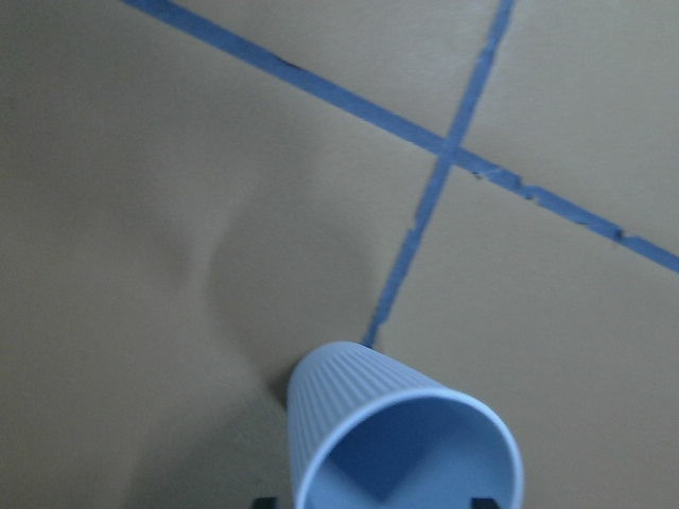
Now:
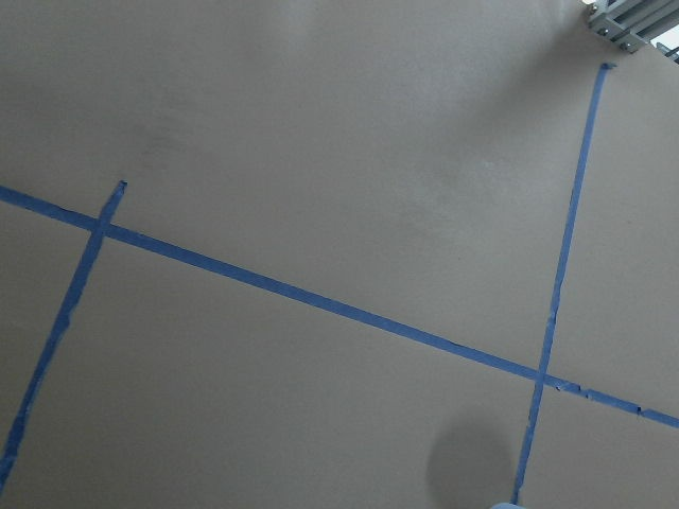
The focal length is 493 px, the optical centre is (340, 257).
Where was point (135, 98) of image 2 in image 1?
out of view
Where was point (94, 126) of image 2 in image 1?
out of view
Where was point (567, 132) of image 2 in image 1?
out of view
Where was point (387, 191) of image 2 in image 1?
out of view
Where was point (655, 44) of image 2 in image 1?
out of view
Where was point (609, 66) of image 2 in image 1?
out of view
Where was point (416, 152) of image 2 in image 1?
out of view
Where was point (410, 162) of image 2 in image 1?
out of view
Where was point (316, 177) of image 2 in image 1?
out of view
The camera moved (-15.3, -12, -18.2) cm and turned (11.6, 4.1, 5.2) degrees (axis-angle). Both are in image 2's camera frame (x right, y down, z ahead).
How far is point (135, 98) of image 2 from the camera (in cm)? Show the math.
Same point in image 1: out of view, so can't triangulate
Estimated depth ≈ 37.6 cm
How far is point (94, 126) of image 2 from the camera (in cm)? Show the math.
Same point in image 1: out of view, so can't triangulate
Estimated depth ≈ 36.4 cm
